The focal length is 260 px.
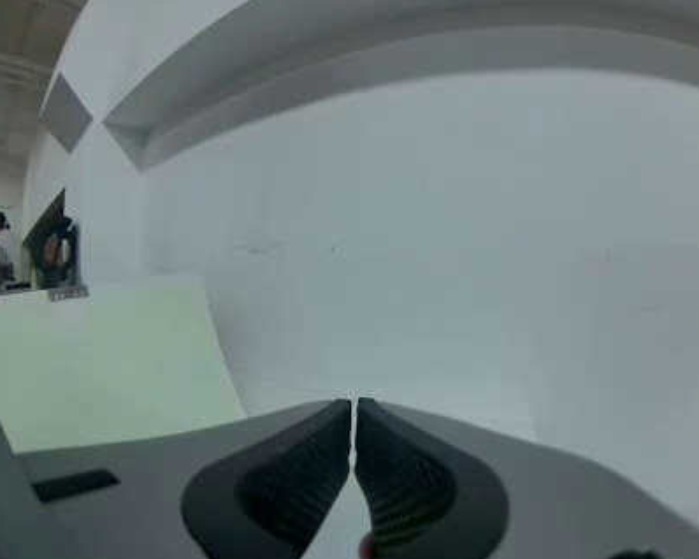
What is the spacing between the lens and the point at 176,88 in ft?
1.802

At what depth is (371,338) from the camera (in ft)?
1.494

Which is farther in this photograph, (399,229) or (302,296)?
(302,296)

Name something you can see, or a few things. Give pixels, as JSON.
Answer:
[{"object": "green cover", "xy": [62, 354]}]

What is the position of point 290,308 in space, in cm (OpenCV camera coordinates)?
(-11.7, 5.8, 52.2)

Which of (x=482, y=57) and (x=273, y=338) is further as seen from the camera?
(x=273, y=338)

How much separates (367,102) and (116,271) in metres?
0.902

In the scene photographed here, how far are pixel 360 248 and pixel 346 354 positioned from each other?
19.4 centimetres

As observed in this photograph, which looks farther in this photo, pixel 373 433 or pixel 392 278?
pixel 392 278

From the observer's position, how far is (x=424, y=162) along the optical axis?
1.281ft

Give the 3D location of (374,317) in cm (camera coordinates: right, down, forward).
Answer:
(4.3, 6.5, 44.9)

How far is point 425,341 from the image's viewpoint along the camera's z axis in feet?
1.365

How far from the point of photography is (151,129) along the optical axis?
72.9 centimetres

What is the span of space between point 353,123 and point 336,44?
19.9 cm

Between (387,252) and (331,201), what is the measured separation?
140mm

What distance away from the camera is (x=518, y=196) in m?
0.337

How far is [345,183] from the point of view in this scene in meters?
0.451

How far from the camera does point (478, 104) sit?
0.344 metres
